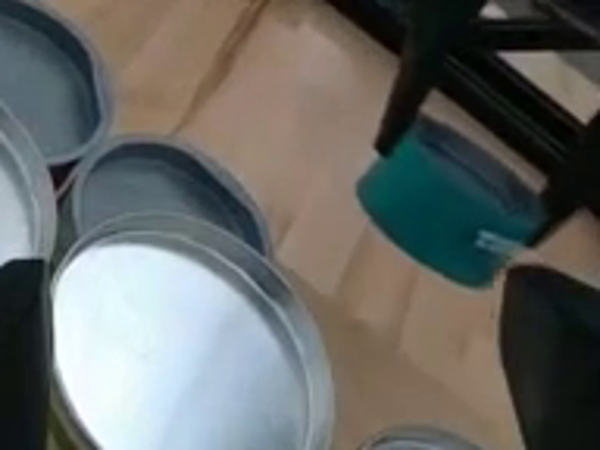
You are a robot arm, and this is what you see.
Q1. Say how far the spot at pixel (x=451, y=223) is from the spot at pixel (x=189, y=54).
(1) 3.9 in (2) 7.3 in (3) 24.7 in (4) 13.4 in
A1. (4) 13.4 in

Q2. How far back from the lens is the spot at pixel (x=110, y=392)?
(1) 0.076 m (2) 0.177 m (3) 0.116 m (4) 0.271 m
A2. (2) 0.177 m

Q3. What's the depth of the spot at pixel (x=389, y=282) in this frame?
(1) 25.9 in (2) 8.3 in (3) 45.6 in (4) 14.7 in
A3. (1) 25.9 in

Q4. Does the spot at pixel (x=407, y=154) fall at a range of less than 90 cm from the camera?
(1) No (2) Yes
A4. (2) Yes

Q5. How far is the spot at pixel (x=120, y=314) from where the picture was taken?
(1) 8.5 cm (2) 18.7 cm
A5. (2) 18.7 cm

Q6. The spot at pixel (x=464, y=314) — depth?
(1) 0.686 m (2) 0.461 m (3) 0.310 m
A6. (1) 0.686 m

